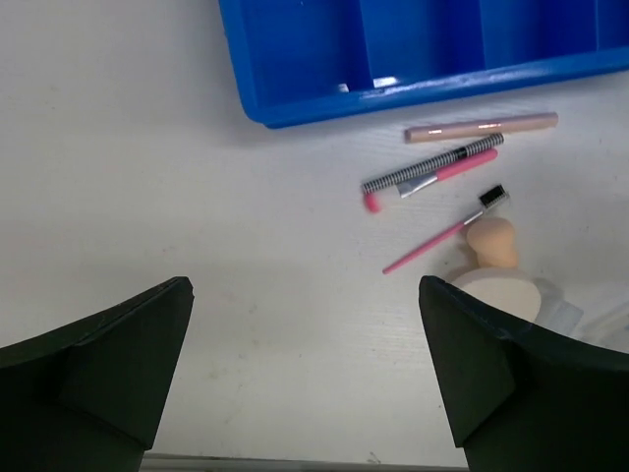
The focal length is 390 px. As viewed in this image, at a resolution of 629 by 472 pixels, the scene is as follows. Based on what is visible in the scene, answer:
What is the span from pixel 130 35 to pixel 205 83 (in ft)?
0.235

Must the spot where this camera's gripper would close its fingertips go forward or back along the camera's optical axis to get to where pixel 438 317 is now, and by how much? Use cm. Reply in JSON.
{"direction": "back", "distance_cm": 2.3}

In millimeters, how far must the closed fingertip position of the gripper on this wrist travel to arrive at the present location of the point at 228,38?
181

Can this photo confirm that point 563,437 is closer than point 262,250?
Yes

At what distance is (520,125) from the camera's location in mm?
334

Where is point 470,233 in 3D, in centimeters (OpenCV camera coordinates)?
(13.5, -0.7, 33.7)

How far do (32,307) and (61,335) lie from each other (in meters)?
0.337

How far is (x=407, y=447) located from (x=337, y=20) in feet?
1.341

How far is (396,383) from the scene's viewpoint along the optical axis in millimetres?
377

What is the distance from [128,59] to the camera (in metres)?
0.320

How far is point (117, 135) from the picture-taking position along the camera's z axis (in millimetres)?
330

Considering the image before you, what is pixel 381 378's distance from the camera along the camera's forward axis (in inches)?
14.81

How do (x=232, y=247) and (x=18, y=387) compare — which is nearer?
(x=18, y=387)

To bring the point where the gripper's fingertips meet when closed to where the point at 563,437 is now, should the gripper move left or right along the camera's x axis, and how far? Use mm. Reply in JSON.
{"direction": "right", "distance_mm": 48}

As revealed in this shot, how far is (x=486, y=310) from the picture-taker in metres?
0.103

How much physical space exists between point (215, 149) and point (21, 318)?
0.794 feet

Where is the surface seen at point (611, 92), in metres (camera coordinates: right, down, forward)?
(0.260, -0.131, 0.336)

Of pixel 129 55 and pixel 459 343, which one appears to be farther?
pixel 129 55

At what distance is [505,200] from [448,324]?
27.6 centimetres

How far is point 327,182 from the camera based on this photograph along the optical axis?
342 mm

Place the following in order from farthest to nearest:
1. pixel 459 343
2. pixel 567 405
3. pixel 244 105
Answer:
1. pixel 244 105
2. pixel 459 343
3. pixel 567 405

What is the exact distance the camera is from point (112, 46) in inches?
12.51

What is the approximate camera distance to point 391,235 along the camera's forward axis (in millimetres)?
353

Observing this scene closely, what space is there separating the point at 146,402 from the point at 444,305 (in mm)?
95

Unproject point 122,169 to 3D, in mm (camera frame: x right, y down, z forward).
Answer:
(-171, -63, 335)

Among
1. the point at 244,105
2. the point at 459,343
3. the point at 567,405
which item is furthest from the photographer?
the point at 244,105

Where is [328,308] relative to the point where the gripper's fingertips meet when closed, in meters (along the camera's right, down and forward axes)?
(0.017, 0.047, 0.213)
